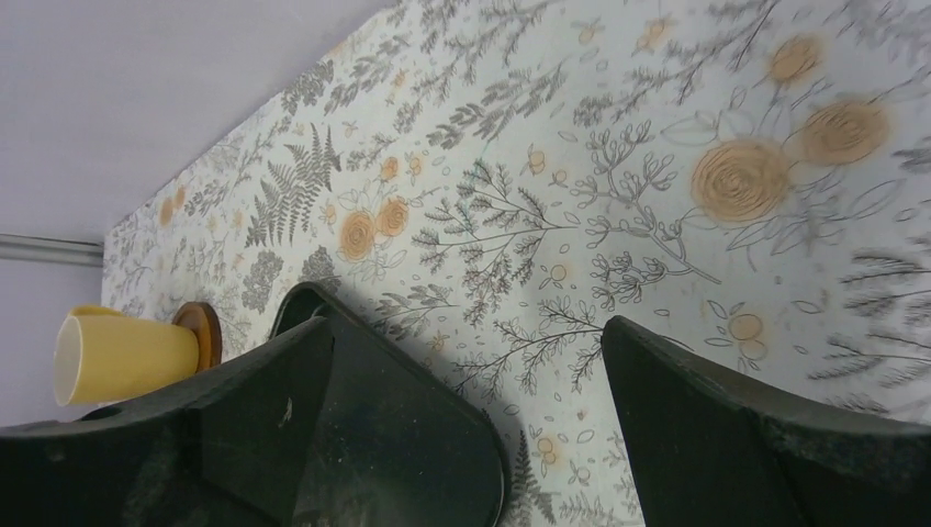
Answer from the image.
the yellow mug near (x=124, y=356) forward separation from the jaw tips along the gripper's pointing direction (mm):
131
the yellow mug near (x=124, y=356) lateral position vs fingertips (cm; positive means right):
-31.3
